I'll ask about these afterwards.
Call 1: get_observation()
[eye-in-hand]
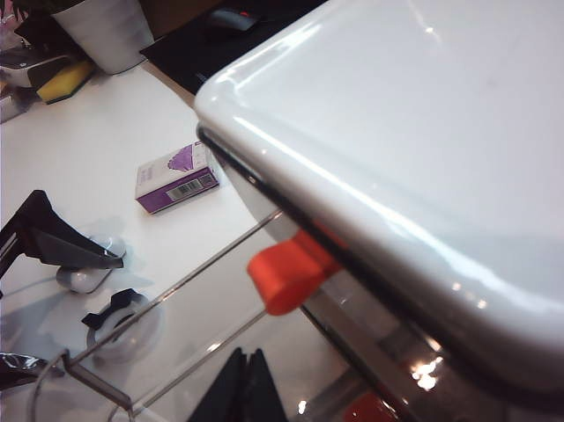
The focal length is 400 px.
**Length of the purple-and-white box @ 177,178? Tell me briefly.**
The overall length of the purple-and-white box @ 177,178 works out to 7.5 centimeters.

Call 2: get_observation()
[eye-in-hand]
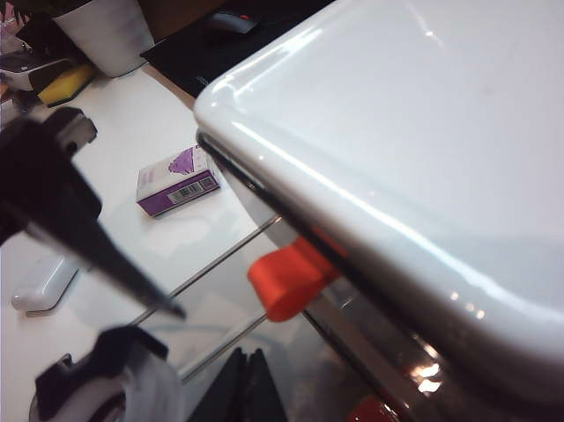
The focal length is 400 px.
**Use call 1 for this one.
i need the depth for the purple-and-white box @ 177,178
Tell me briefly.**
Measured from the camera, the purple-and-white box @ 177,178 is 36.7 centimeters away.

